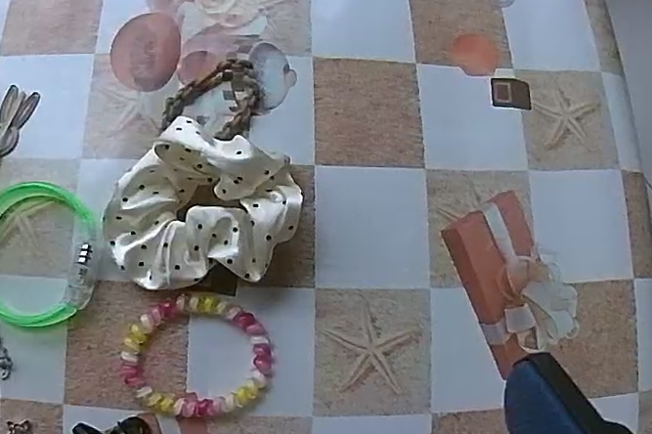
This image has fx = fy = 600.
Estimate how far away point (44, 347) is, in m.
0.296
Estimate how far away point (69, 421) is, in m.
0.285
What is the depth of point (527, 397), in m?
0.097
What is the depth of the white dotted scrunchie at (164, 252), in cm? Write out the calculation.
True size ≈ 8.2 cm
Edges: (166, 287), (241, 137)
Size in pixels = √((241 - 166)² + (287 - 137)²) = 168 px
Distance from the camera = focal length × true size / size in pixels = 600 × 8.2 / 168 = 29.3 cm
